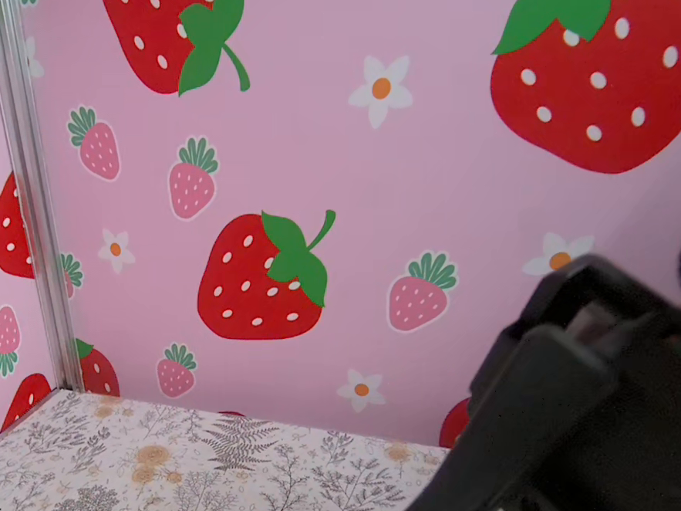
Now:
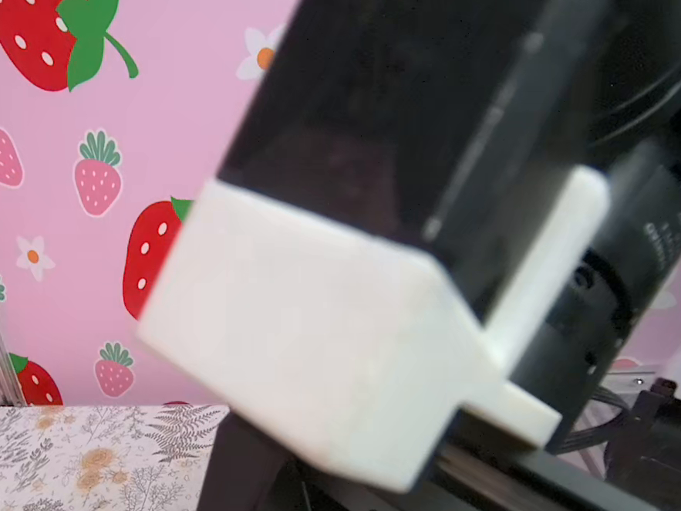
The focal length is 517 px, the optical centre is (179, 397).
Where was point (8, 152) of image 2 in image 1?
[108, 146]
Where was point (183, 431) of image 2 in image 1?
[240, 442]
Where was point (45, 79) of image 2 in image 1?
[157, 81]
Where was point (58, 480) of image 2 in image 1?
[114, 470]
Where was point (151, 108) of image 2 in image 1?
[256, 122]
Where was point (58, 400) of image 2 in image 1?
[115, 391]
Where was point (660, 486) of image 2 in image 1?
out of view
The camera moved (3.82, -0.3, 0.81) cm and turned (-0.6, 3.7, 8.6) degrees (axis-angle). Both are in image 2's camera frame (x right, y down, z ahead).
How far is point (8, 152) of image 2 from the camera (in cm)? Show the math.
In image 1: (108, 146)
Lens distortion: small, but non-square pixels can throw off triangulation
Depth by eye ≈ 68.2 cm
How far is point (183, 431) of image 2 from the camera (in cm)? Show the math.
In image 1: (240, 442)
Lens distortion: small
Without the rotation = (240, 442) rotated by (0.6, -3.7, -8.6) degrees = (212, 429)
Parallax in x = 212 − 183 = 29 px
Pixels from centre = 212 − 179 = 33 px
Depth = (focal length × move right − pixels from centre × move ahead) ÷ parallax = (517 × 3.82 − 33 × 0.81) ÷ 29 = (1974.94 − 26.73) ÷ 29 = 1948.21 ÷ 29 = 67.2 cm
